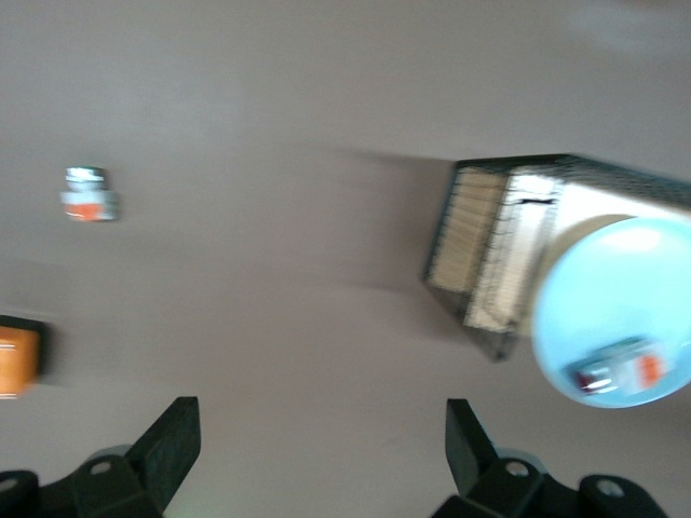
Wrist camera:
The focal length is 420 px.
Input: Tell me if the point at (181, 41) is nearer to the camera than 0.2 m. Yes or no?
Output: No
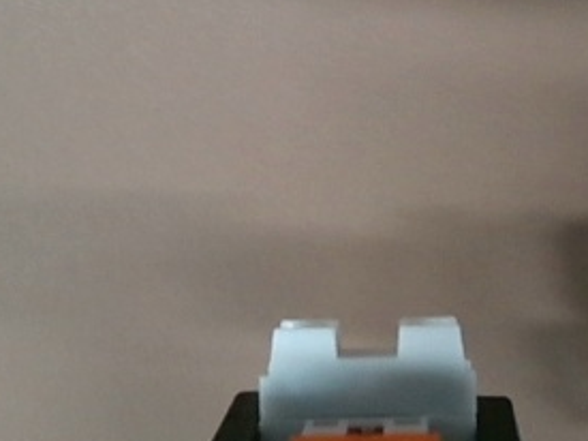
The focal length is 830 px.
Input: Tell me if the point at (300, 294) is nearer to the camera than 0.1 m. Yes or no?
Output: No
